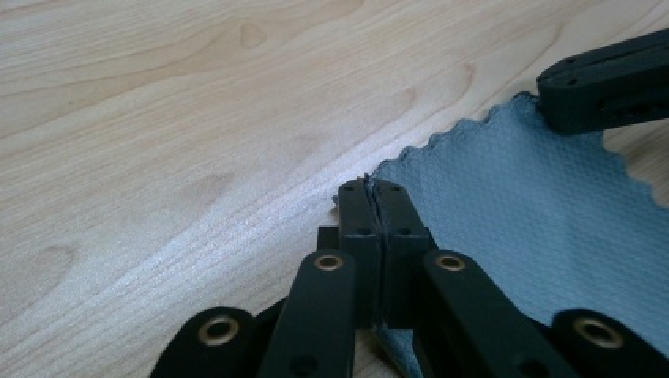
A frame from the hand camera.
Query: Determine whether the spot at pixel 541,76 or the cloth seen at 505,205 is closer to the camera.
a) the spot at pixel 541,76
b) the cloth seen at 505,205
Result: b) the cloth seen at 505,205
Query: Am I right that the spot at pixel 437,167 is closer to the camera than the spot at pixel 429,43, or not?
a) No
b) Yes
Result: b) Yes
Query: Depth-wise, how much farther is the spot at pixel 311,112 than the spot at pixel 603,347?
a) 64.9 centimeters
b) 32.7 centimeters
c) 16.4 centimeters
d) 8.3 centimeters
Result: d) 8.3 centimeters
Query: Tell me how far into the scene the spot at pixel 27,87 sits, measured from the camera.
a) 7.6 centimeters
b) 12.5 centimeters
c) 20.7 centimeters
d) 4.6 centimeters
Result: b) 12.5 centimeters
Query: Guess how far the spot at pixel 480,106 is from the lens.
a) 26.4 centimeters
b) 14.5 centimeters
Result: b) 14.5 centimeters
